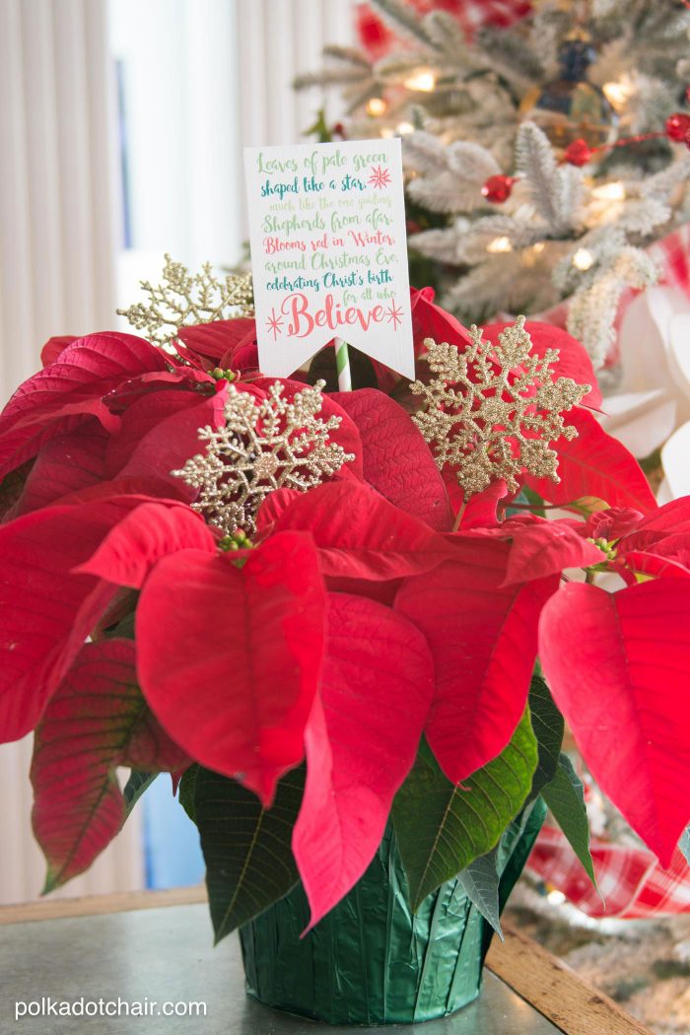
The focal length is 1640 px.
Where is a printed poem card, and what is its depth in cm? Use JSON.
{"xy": [329, 252], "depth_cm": 89.2}
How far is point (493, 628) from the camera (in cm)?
71.1
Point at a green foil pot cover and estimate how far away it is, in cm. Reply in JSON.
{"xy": [379, 944], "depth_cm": 84.5}
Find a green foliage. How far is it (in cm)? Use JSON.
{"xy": [458, 811], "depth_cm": 73.4}
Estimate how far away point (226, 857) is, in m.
0.71
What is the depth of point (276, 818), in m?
0.72
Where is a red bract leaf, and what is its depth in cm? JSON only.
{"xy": [358, 742], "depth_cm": 67.7}
